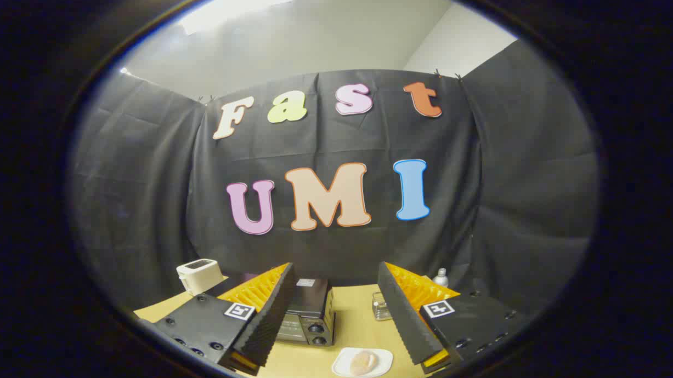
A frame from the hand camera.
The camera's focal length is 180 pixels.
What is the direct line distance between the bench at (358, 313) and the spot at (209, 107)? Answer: 172.4 centimetres
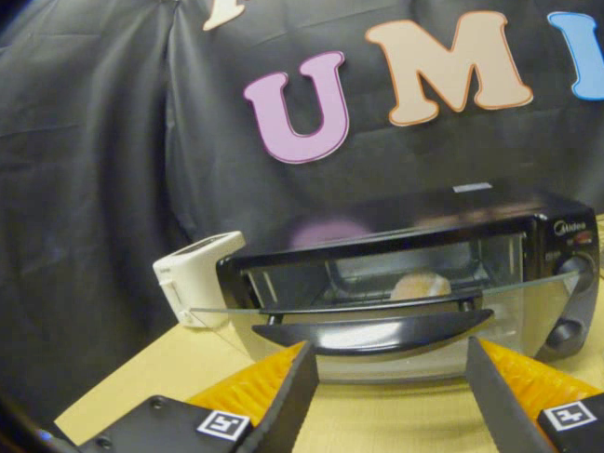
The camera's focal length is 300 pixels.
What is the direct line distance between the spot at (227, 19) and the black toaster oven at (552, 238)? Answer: 115.4 centimetres
